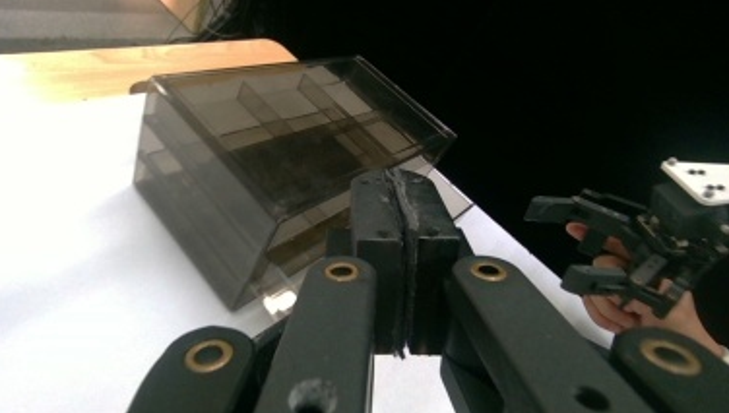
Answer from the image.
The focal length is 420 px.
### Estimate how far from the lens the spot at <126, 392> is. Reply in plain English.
That's 23.3 cm.

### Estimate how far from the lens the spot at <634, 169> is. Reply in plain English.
That's 93.8 cm.

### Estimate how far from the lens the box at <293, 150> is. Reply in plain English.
That's 27.4 cm.

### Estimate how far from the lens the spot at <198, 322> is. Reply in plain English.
That's 27.9 cm.

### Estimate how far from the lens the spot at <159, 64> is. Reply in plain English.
That's 46.9 cm.

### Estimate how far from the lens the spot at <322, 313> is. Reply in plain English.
That's 6.3 cm.

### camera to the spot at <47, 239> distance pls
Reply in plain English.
About 26.8 cm.

